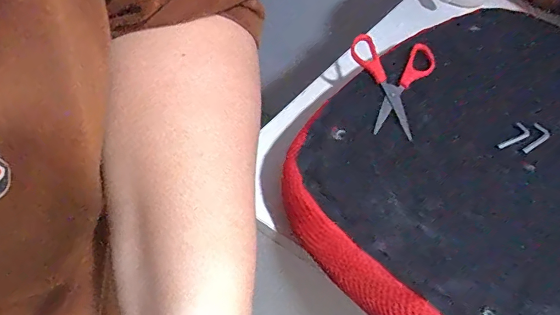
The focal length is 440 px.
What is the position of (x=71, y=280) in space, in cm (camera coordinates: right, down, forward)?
(-10.5, 6.1, 22.1)

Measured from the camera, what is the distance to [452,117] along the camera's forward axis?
39.8 centimetres

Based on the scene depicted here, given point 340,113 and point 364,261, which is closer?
point 364,261

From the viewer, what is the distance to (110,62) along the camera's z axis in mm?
201

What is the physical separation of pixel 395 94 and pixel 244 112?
0.263m

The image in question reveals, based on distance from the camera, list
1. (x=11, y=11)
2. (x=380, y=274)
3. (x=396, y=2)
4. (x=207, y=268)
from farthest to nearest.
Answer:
1. (x=396, y=2)
2. (x=380, y=274)
3. (x=207, y=268)
4. (x=11, y=11)

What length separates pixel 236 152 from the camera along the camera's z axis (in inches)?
7.91

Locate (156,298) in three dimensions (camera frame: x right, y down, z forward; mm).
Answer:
(-44, 51, 158)

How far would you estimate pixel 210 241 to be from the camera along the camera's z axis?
16.5 centimetres

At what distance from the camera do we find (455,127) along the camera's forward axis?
1.295 feet

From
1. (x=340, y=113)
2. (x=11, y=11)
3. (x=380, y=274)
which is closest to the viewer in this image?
(x=11, y=11)

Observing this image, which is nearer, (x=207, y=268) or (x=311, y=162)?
(x=207, y=268)

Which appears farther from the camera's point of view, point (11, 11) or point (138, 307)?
point (138, 307)

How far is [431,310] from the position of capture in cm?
30.2

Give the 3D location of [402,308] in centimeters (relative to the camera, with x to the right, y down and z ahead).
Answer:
(8.6, 10.6, 31.1)

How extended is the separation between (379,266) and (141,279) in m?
0.204

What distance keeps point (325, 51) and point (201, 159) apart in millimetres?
965

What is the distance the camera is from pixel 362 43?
0.489 metres

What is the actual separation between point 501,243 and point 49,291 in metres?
0.314

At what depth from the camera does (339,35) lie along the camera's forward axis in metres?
1.038

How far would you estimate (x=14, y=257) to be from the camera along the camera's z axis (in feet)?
0.574

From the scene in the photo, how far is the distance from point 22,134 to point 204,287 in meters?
0.081

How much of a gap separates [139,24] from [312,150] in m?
0.217
